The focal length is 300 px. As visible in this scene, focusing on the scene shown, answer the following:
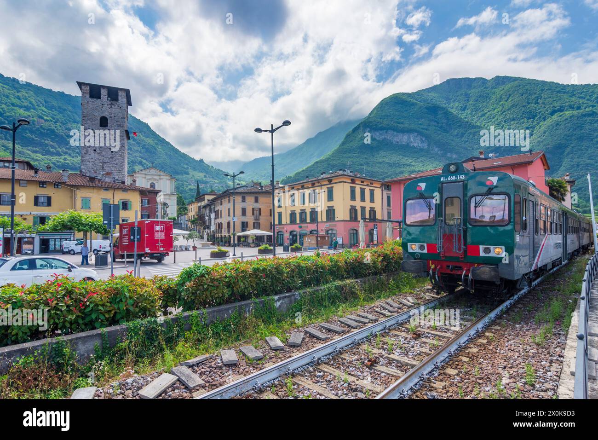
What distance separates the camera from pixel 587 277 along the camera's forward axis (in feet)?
23.0

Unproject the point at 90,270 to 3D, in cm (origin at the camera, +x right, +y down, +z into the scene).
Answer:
(-796, 193, 1162)

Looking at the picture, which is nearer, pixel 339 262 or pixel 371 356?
pixel 371 356

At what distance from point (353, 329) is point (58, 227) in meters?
33.1

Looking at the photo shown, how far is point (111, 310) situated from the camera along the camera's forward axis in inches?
188

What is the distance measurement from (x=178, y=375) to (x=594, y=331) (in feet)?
25.7

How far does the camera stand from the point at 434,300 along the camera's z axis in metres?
8.55

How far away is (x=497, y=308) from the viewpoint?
301 inches

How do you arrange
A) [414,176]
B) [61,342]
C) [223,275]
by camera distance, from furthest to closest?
1. [414,176]
2. [223,275]
3. [61,342]

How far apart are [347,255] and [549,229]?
7.28 meters

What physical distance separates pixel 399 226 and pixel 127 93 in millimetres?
65730

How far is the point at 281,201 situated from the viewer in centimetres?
5728

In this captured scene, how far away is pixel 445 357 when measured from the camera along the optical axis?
16.0 ft

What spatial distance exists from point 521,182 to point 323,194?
42.4 metres

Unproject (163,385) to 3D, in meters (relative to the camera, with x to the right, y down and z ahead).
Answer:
(-1.71, 2.08, 3.82)

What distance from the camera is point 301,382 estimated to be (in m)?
4.06

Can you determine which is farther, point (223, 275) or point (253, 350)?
point (223, 275)

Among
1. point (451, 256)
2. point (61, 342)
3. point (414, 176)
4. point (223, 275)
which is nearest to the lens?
point (61, 342)

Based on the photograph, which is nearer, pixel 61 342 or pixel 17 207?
pixel 61 342

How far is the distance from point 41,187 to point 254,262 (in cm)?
5036

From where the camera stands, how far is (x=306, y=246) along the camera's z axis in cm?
4491

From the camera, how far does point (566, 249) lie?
14.3 metres

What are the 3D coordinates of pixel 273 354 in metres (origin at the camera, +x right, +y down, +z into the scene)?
(-0.43, 2.20, 4.98)
